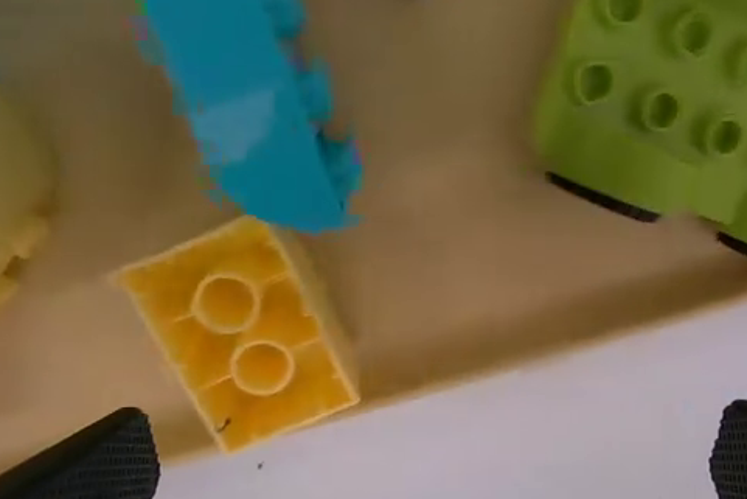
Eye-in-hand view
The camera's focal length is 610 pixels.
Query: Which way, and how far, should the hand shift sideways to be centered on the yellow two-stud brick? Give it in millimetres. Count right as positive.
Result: -40
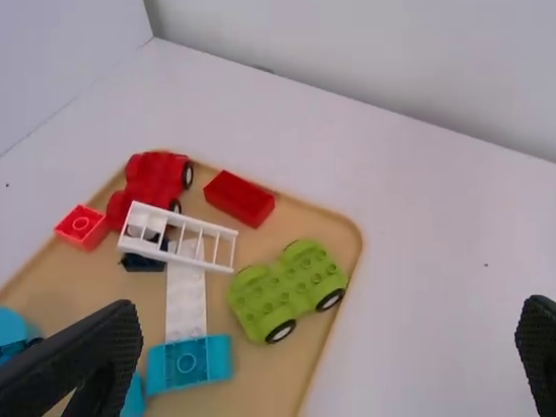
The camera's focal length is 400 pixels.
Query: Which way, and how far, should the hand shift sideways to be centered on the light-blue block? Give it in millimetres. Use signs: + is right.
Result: -88
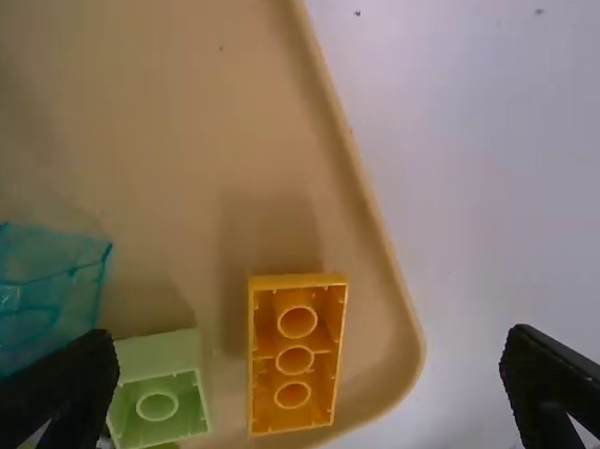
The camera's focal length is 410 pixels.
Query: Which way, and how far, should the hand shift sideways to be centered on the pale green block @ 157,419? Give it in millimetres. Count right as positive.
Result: -51
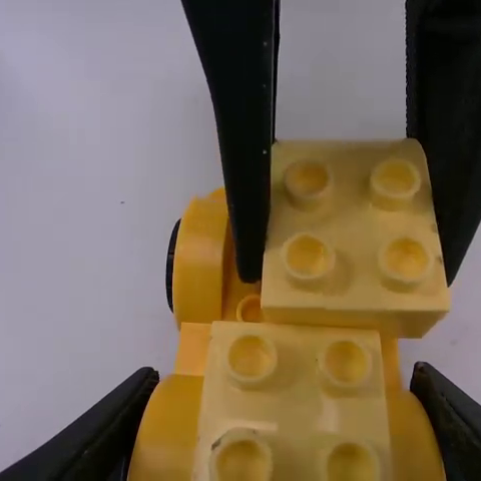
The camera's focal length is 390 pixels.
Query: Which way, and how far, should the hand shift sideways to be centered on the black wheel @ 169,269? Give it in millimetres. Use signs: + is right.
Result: -26
